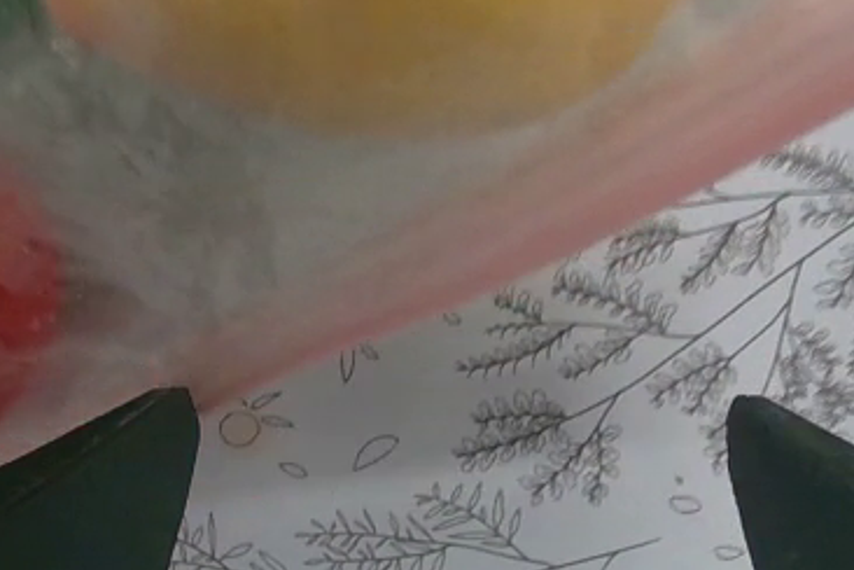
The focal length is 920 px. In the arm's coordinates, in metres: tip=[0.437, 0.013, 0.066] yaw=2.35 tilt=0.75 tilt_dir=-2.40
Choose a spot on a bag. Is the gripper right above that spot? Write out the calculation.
Bag: at (206, 190)
Going straight down, the gripper lands at: (454, 359)
Error right in the picture ≈ -0.050 m
Error up in the picture ≈ 0.036 m
Picture right, in the arm's axes = (cos(yaw), sin(yaw)) = (cos(2.35), sin(2.35)) = (-0.703, 0.711)
Picture up, in the arm's axes = (-sin(yaw), cos(yaw)) = (-0.711, -0.703)
Move = error right × picture right + error up × picture up = -0.050 × (-0.703, 0.711) + 0.036 × (-0.711, -0.703) = (0.010, -0.061) m
Target = tip + move = (0.437, 0.013) + (0.010, -0.061) = (0.447, -0.048) m
Distance to move = √(0.010² + (-0.061)²) = 0.062 m
Lined up (within 0.02 m)? 0.062 ≥ 0.02, so no
